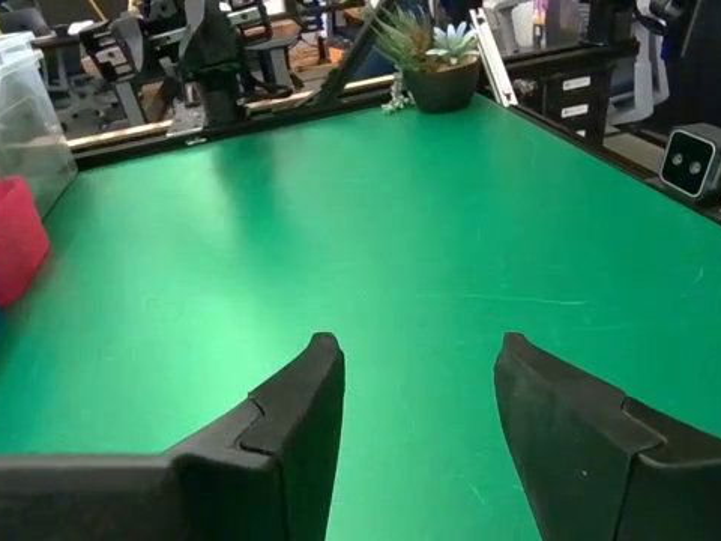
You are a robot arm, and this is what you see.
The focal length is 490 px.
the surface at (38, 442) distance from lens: 26.9 cm
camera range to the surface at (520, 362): 9.0 cm
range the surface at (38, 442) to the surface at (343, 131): 44.4 cm
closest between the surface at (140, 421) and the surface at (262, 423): the surface at (262, 423)
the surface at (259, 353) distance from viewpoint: 29.8 cm
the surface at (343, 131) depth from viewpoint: 59.1 cm
